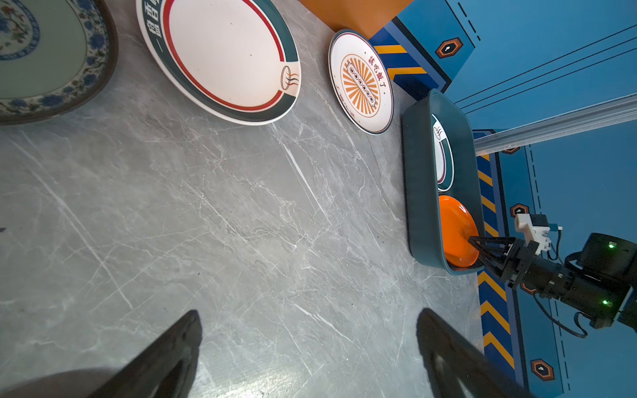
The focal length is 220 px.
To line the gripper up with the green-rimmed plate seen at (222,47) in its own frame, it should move 9.9 cm left and 11.5 cm up.
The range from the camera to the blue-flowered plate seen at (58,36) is 18.0 cm.
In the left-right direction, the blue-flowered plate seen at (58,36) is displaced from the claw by 20.1 cm left.
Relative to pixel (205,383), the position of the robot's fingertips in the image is higher.
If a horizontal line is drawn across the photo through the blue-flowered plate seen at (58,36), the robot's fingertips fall below it.
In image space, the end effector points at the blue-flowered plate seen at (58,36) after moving up.
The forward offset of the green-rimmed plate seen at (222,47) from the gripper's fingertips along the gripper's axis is 24.4 cm.
